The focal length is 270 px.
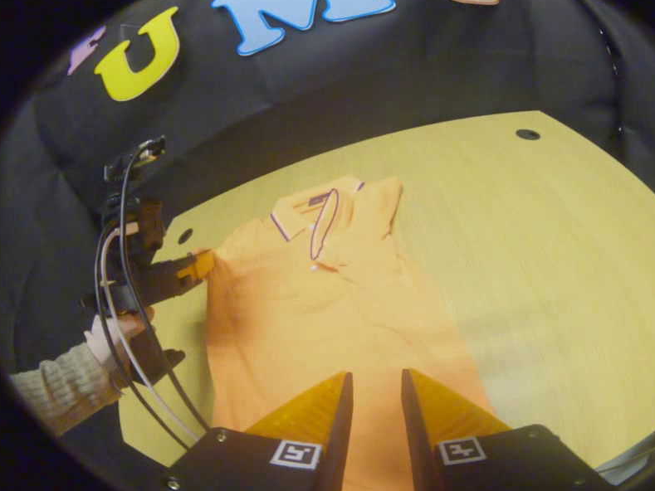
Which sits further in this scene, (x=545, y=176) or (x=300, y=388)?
(x=545, y=176)

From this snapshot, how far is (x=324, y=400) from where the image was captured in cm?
10.8

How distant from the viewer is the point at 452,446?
0.054 metres

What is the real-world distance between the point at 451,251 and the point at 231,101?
0.596 m

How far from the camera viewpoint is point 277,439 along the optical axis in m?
0.068

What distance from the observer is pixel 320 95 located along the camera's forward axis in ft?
1.667

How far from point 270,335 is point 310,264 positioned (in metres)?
0.120

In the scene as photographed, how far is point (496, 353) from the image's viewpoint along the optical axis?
0.182 meters

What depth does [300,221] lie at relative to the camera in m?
0.441

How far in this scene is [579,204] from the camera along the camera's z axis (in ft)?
0.786

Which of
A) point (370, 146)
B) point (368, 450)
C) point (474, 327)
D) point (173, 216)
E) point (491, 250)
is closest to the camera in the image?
point (368, 450)

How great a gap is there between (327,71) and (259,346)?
1.930 ft

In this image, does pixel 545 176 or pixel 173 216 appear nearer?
pixel 545 176

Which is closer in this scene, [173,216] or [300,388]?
[300,388]

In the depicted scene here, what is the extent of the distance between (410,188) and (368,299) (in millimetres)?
228

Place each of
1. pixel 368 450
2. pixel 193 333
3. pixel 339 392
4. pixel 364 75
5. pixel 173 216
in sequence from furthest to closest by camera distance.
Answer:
1. pixel 173 216
2. pixel 364 75
3. pixel 193 333
4. pixel 368 450
5. pixel 339 392

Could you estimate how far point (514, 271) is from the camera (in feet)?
0.749

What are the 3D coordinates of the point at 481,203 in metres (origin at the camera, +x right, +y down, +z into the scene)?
(0.209, -0.069, 0.316)

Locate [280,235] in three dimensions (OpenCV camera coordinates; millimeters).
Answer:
(-79, -20, 438)

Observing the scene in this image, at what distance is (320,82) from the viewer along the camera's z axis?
48.1 cm

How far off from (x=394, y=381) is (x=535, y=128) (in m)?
0.625

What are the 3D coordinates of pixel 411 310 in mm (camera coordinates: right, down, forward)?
(83, 75, 250)

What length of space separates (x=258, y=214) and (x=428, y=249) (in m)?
0.360
